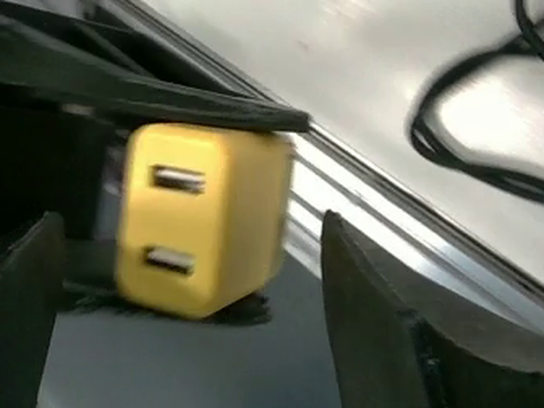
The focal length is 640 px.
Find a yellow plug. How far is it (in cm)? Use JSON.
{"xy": [204, 188], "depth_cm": 13.6}
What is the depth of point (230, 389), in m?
0.577
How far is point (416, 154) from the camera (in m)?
0.429
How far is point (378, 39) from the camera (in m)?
0.434
